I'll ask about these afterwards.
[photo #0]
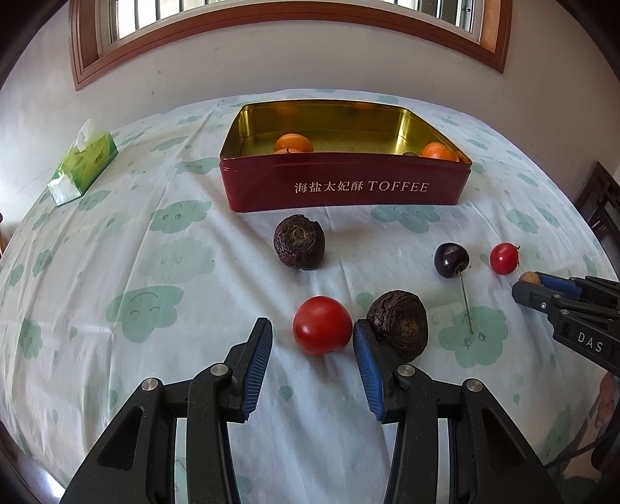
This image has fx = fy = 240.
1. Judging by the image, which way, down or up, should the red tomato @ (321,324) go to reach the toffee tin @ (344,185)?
Up.
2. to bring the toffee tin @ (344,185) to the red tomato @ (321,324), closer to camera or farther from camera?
Closer.
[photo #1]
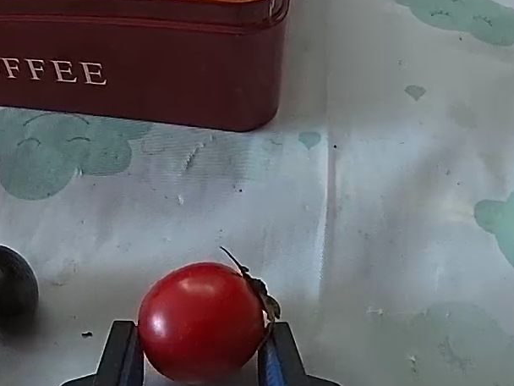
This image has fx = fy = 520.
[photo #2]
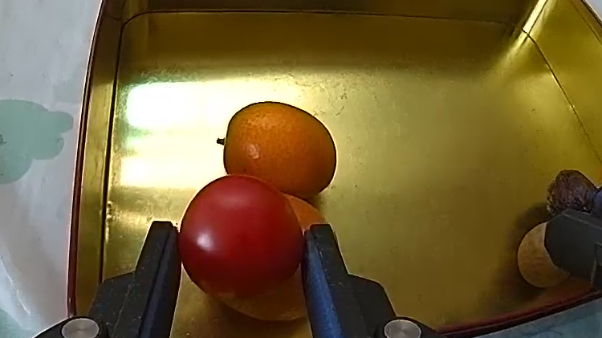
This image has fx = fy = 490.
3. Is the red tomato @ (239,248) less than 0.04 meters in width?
Yes.
